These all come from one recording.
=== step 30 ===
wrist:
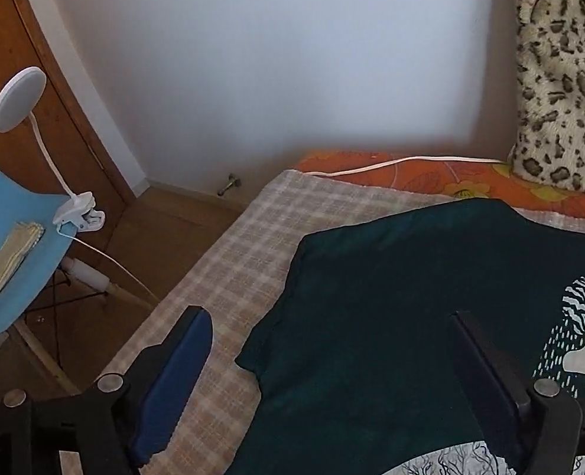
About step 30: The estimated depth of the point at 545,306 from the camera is 25.9 cm.
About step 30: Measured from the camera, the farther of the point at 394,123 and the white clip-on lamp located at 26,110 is the point at 394,123.
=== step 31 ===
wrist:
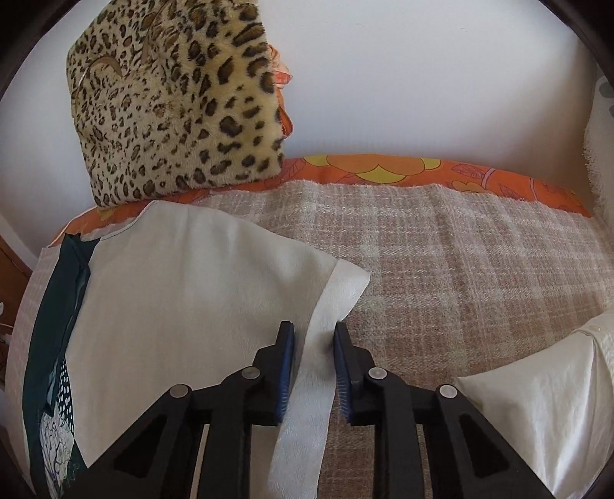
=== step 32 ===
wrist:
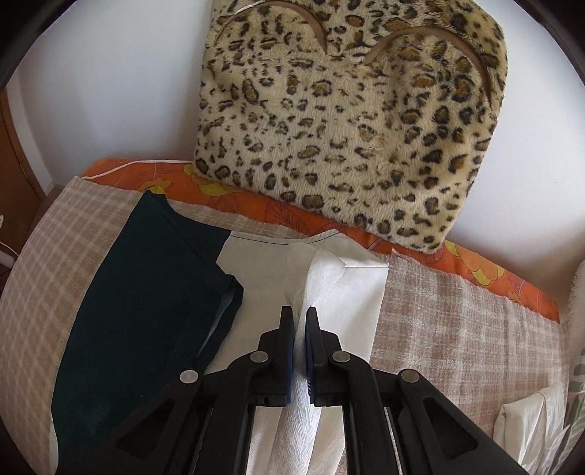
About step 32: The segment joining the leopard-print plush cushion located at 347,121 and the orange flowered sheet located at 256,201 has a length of 14.7 cm.
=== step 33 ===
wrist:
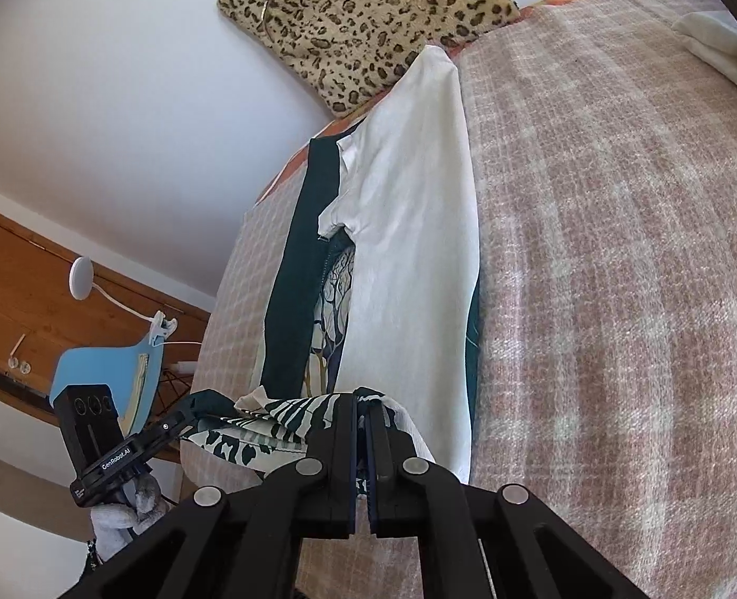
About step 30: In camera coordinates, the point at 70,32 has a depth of 112.4 cm.
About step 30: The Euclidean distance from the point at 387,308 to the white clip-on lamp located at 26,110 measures 52.6 cm.
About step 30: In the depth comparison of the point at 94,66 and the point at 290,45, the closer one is the point at 290,45.
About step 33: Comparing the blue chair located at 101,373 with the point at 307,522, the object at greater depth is the blue chair located at 101,373.
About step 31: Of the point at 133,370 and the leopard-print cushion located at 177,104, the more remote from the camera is the leopard-print cushion located at 177,104.
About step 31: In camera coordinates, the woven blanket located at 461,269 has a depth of 13.6 cm.
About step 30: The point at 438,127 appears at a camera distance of 53.9 cm.
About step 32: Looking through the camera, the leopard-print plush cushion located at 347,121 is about 20.6 cm away.
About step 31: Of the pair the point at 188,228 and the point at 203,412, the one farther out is the point at 188,228.
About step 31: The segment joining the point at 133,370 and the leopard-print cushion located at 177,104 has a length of 26.3 cm.
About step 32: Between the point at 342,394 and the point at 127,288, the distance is 22.2 cm.
